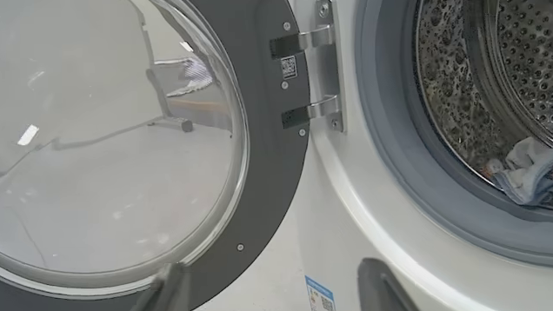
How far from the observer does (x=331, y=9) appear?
46.3 centimetres

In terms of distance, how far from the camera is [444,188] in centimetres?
46.0

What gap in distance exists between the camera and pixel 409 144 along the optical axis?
1.551 ft

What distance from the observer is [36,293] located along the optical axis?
0.401 metres

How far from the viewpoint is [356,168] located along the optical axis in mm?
523

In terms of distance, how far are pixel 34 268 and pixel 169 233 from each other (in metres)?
0.135

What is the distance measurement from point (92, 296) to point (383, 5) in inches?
16.31

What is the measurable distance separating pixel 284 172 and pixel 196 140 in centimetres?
11.4

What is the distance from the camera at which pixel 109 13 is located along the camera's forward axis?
1.230 ft

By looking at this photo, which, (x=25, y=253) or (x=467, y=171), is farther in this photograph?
(x=467, y=171)

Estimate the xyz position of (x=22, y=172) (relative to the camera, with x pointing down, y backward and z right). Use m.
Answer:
(0.015, -0.381, -0.231)

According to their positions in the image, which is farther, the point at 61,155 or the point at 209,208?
the point at 209,208

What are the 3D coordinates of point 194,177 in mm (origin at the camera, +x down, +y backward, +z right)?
(25, -456, -89)

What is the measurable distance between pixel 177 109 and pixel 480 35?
0.493m

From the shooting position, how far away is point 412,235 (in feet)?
1.594

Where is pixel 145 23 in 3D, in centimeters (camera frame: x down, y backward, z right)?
(-11.4, -38.8, -11.5)

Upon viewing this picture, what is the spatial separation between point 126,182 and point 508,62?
57.5 cm

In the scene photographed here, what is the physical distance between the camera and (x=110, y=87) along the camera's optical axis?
396mm

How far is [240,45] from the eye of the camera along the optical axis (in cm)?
42.7

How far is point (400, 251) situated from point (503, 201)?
12.5cm

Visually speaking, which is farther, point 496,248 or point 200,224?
point 200,224
